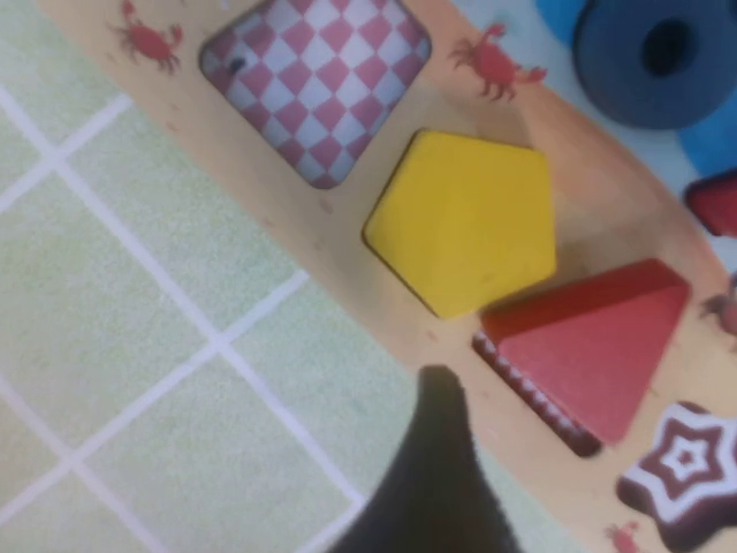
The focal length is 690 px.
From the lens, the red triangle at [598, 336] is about 13.7 cm away.
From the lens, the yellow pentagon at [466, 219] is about 13.5 cm away.
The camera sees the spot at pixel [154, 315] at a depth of 14.0 cm.
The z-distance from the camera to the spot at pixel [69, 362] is 14.1 cm.
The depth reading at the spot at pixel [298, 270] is 13.9 cm.
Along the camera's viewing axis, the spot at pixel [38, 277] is 13.8 cm out.
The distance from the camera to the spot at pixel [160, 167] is 13.4 cm.
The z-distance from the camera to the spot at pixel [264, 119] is 13.3 cm.
